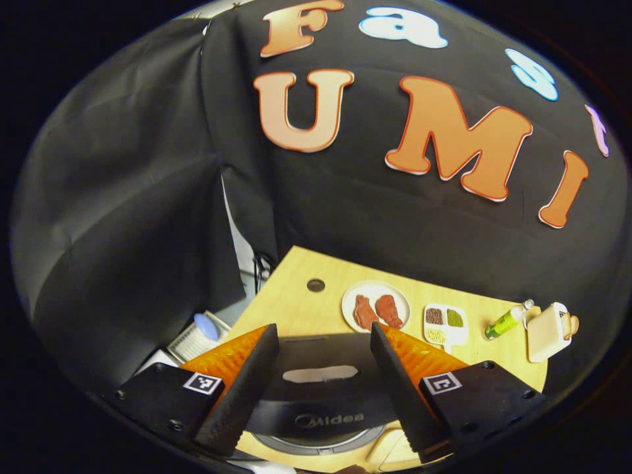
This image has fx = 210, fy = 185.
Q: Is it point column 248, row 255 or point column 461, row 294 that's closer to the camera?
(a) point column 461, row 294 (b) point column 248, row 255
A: a
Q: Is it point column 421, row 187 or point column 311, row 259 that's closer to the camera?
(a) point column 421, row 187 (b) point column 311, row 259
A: a
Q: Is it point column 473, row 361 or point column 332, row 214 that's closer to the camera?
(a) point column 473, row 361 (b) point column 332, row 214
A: a
